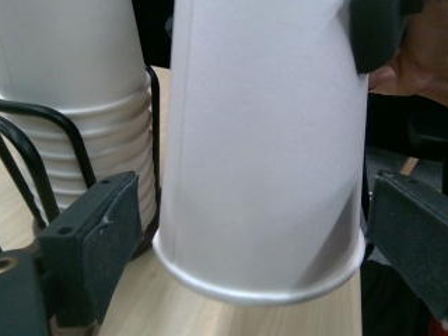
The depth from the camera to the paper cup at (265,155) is 88 millimeters.
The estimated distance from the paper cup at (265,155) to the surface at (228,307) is 161 millimeters.
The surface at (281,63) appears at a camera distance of 82 millimeters.
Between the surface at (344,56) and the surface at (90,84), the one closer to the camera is the surface at (344,56).
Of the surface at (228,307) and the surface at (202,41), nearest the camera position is the surface at (202,41).
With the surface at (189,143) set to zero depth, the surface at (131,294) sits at 119 millimeters.
